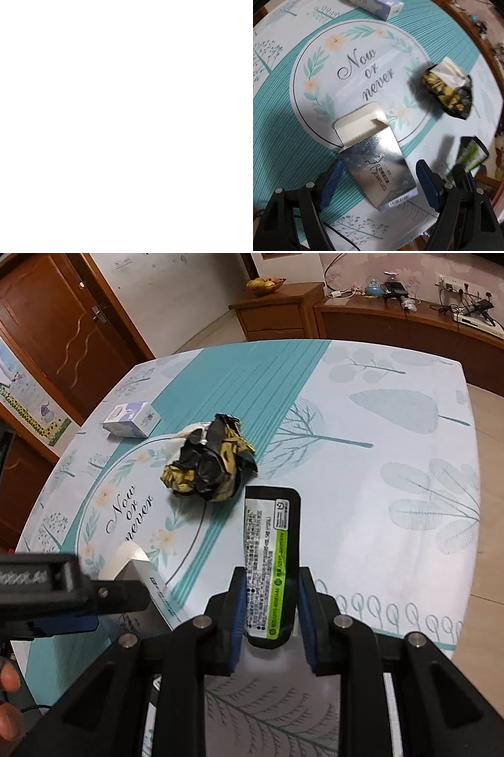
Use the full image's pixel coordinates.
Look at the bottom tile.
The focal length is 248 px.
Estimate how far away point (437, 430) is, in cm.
16.9
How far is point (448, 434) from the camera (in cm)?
16.5
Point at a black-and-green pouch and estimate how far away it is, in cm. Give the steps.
Pixel: (270, 563)
Edge pixels: (244, 567), (299, 568)
Apparent size = sqrt((299 - 244)^2 + (568 - 567)^2) = 55 px
True size: about 2.5 cm
Distance from the camera = focal length * true size / apparent size = 248 * 2.5 / 55 = 11.3 cm
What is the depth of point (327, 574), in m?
0.147
